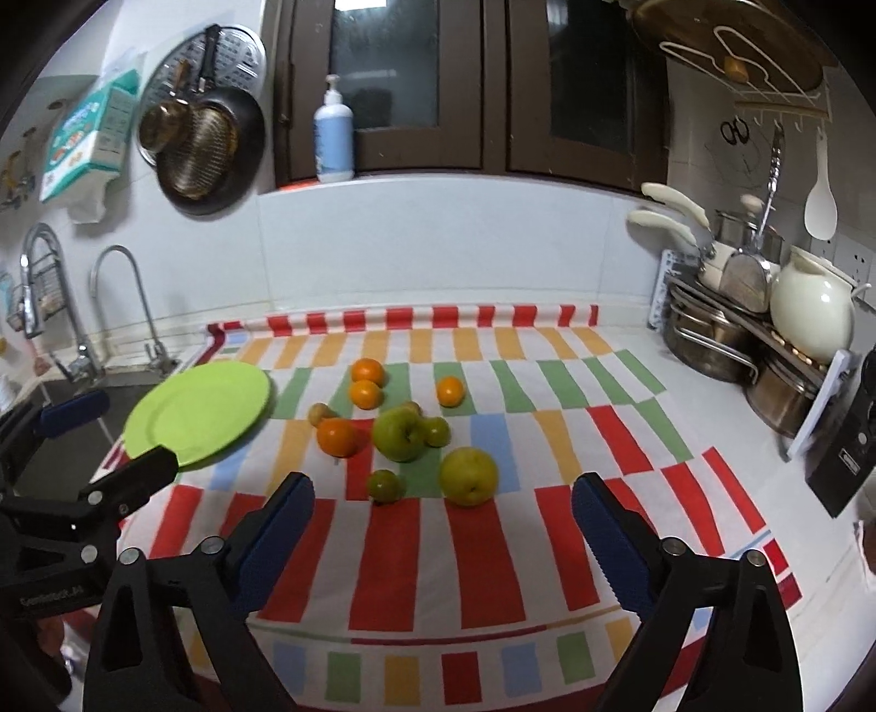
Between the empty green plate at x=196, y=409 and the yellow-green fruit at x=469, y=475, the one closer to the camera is the yellow-green fruit.
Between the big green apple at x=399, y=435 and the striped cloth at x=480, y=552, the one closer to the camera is the striped cloth.
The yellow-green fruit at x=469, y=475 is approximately 0.05 metres in width.
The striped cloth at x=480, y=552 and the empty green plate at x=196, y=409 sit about 0.38 metres from each other.
